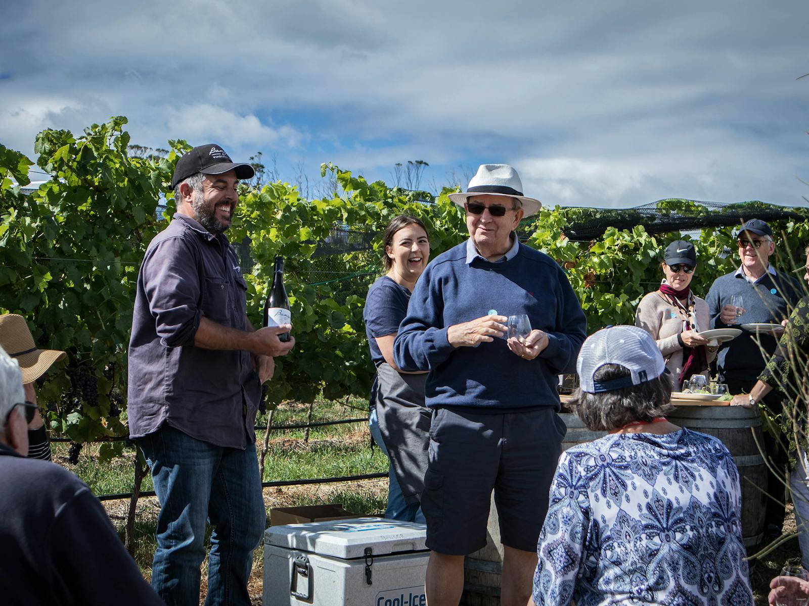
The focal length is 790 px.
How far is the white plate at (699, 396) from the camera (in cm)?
394.5
